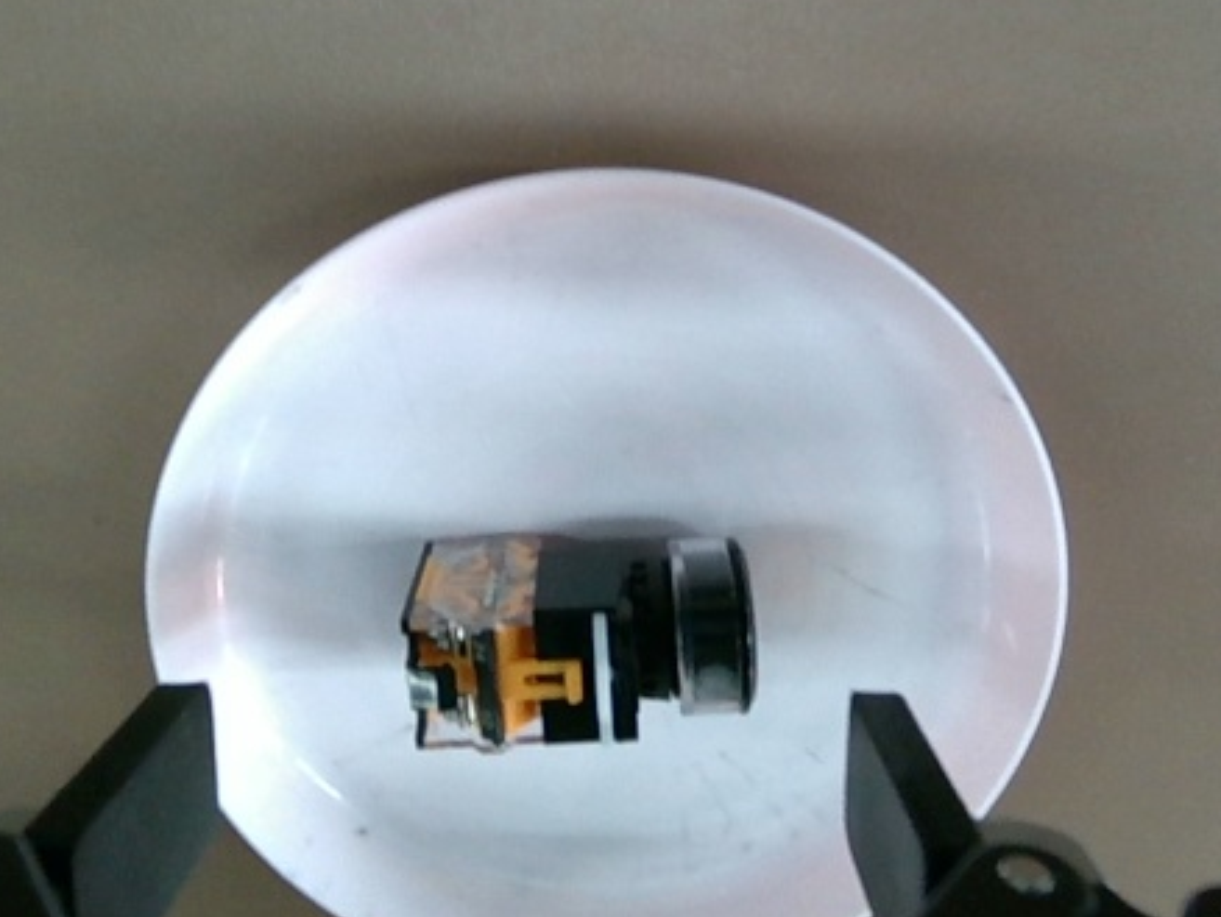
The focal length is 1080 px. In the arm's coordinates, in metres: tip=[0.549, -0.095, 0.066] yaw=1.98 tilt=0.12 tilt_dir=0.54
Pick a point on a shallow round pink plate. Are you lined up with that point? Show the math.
Shallow round pink plate: at (547, 321)
Going straight down, the gripper lands at: (548, 586)
Error right in the image ≈ 0.001 m
Error up in the image ≈ 0.047 m
Image right, in the arm's axes = (cos(yaw), sin(yaw)) = (cos(1.98), sin(1.98)) = (-0.398, 0.917)
Image up, in the arm's axes = (-sin(yaw), cos(yaw)) = (-0.917, -0.398)
Move = error right · image right + error up · image up = 0.001 · (-0.398, 0.917) + 0.047 · (-0.917, -0.398) = (-0.043, -0.018) m
New position = tip + move = (0.549, -0.095) + (-0.043, -0.018) = (0.506, -0.113) m
Distance to move = √((-0.043)² + (-0.018)²) = 0.047 m
Lined up (within 0.02 m)? 0.047 ≥ 0.02, so no
